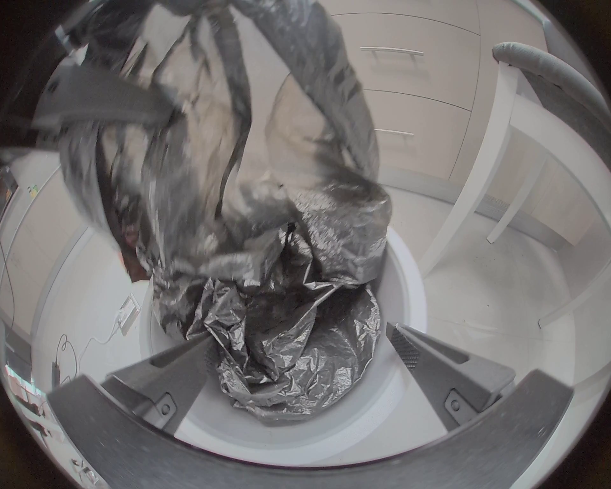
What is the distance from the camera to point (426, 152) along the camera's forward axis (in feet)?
1.235

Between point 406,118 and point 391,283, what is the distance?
1.584 feet

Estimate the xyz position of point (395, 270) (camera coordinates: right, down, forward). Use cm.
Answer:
(6.6, 1.8, 11.1)

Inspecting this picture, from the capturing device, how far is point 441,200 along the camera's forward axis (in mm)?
495

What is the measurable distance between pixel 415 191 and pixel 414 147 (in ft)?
0.623

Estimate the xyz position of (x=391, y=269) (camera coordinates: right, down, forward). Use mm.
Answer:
(66, 19, 116)

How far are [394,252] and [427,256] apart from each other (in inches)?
9.89

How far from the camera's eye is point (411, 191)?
1.772 ft

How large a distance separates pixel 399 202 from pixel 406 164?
0.427ft

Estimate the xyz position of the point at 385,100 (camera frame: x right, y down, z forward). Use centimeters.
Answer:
(21.5, -38.6, 32.7)

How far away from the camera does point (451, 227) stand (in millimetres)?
210

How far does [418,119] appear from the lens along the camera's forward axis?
322 millimetres

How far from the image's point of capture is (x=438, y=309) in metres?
0.288

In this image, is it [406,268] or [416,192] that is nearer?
[406,268]

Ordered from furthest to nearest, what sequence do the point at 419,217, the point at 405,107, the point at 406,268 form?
the point at 419,217
the point at 405,107
the point at 406,268

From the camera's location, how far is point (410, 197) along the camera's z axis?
0.520 meters

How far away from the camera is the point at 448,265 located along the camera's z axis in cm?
34.6

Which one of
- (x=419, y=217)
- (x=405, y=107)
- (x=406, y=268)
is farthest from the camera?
(x=419, y=217)

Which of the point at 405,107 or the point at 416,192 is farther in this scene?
the point at 416,192

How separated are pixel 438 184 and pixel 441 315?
418mm

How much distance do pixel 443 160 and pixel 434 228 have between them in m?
0.207

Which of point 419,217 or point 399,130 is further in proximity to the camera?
point 419,217

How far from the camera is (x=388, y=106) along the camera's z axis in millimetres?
334
